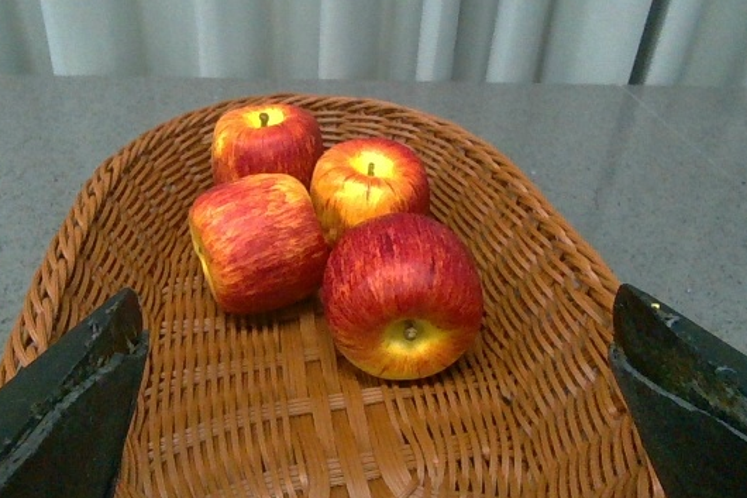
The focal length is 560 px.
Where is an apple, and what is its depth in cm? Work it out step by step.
Location: (403, 294)
Opposite edges: (382, 216), (422, 377)
Size in pixels = √((422 − 382)² + (377 − 216)²) = 166 px
Actual size ≈ 7.1 cm
Distance = focal length × actual size / size in pixels = 560 × 7.1 / 166 = 24.0 cm
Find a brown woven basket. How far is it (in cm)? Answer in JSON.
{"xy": [252, 415], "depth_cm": 24.0}
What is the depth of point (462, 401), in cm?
24.6
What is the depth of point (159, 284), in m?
0.308
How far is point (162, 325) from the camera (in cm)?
28.4
